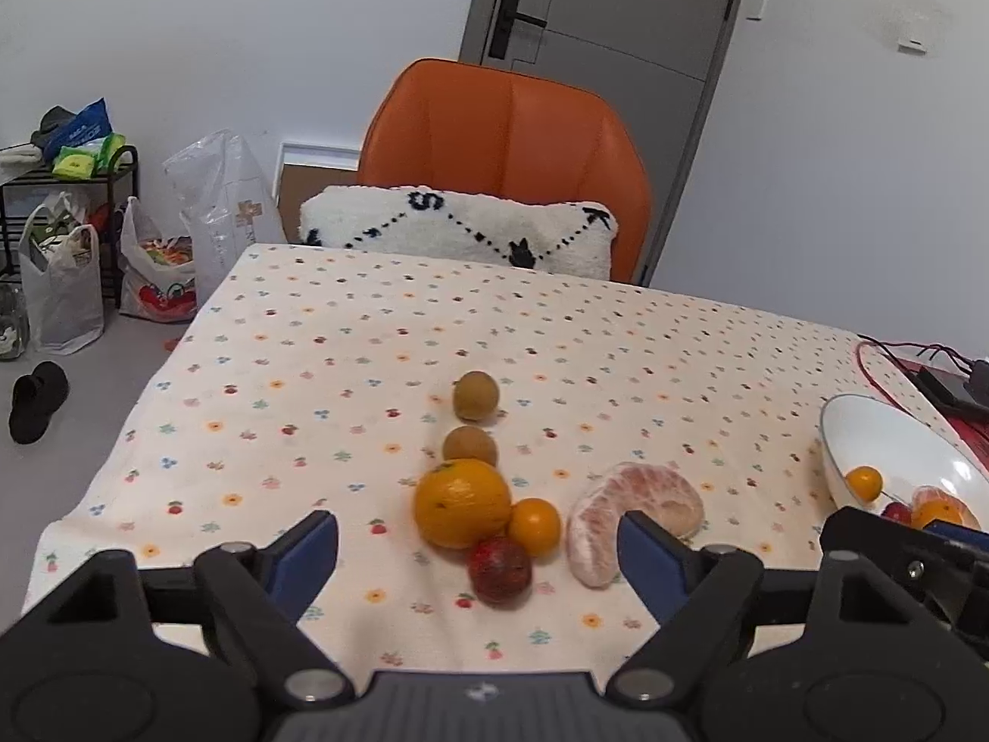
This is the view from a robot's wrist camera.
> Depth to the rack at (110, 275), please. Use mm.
Roughly 1521 mm.
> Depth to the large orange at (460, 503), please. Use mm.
Roughly 216 mm.
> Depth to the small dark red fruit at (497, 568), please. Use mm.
Roughly 205 mm.
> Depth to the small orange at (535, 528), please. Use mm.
Roughly 228 mm.
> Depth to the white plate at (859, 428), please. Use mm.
Roughly 354 mm.
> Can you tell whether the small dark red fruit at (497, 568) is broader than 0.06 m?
No.
